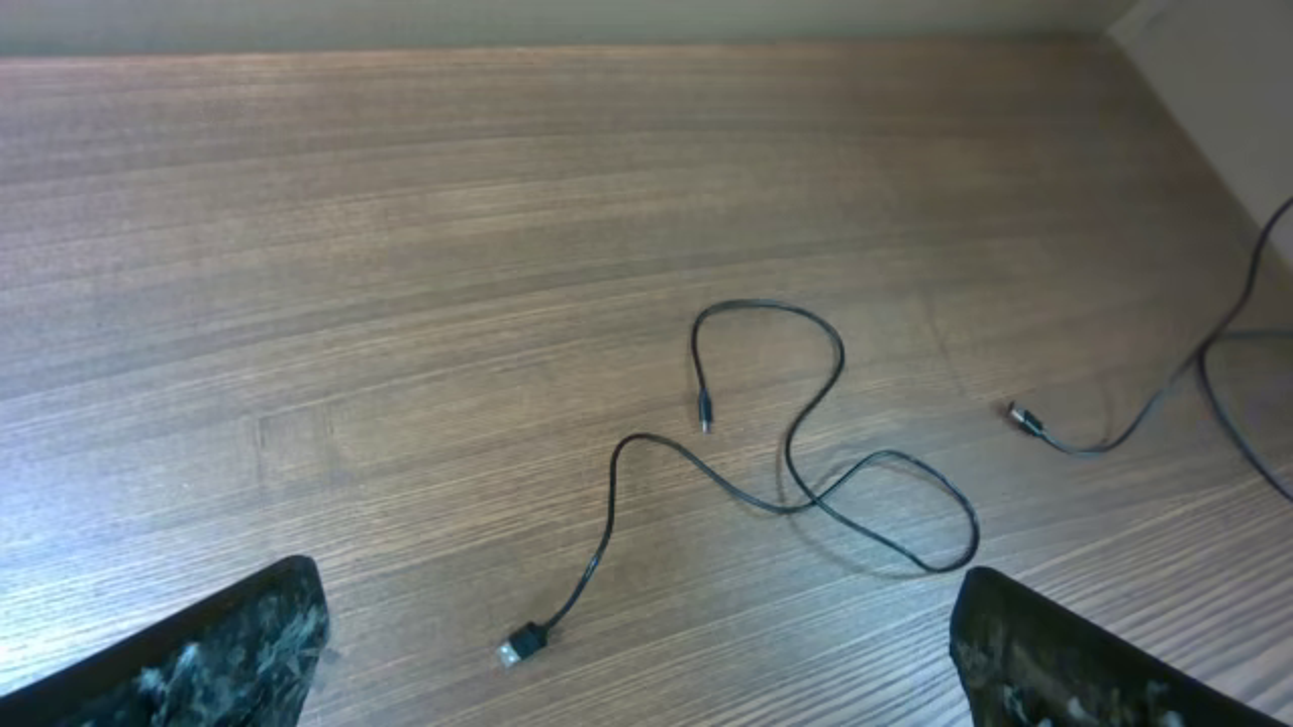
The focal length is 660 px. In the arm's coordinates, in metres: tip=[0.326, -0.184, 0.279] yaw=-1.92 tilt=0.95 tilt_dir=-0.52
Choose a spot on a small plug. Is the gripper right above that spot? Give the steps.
Small plug: at (528, 639)
Going straight down, the gripper lands at: (518, 668)
Gap right in the picture ≈ 0.003 m
Gap up in the picture ≈ 0.014 m
Picture right, in the arm's axes = (cos(yaw), sin(yaw)) = (cos(-1.92), sin(-1.92)) = (-0.342, -0.940)
Picture up, in the arm's axes = (-sin(yaw), cos(yaw)) = (0.940, -0.342)
Move = gap right × picture right + gap up × picture up = 0.003 × (-0.342, -0.940) + 0.014 × (0.940, -0.342) = (0.012, -0.008) m
Target = tip + move = (0.326, -0.184) + (0.012, -0.008) = (0.338, -0.192) m
Length of the move = √(0.012² + (-0.008)²) = 0.014 m
Lined up (within 0.02 m)? 0.014 < 0.02, so yes
